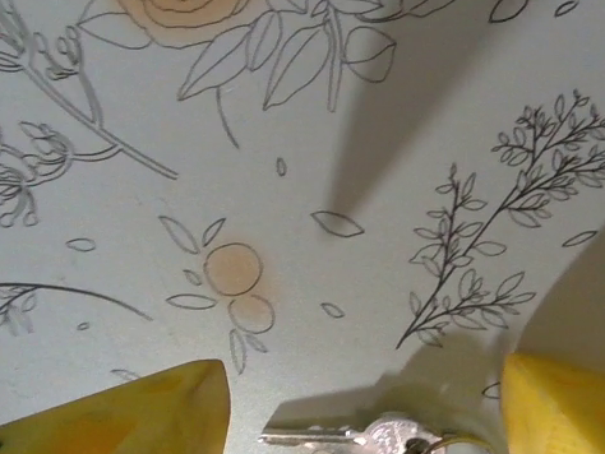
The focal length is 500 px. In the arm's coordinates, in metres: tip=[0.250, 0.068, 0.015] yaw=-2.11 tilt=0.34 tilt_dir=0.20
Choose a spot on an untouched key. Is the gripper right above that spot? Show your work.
Untouched key: at (329, 438)
Where the gripper would land: (370, 367)
Error right in the picture: about -0.009 m
Error up in the picture: about -0.018 m
Picture right, in the arm's axes = (cos(yaw), sin(yaw)) = (cos(-2.11), sin(-2.11)) = (-0.513, -0.858)
Picture up, in the arm's axes = (-sin(yaw), cos(yaw)) = (0.858, -0.513)
Move = error right * picture right + error up * picture up = -0.009 * (-0.513, -0.858) + (-0.018) * (0.858, -0.513) = (-0.011, 0.017) m
Target = tip + move = (0.250, 0.068) + (-0.011, 0.017) = (0.239, 0.085) m
Length of the move = sqrt((-0.011)^2 + 0.017^2) = 0.02025 m
Lined up (within 0.02 m)? 0.02025 >= 0.02, so no
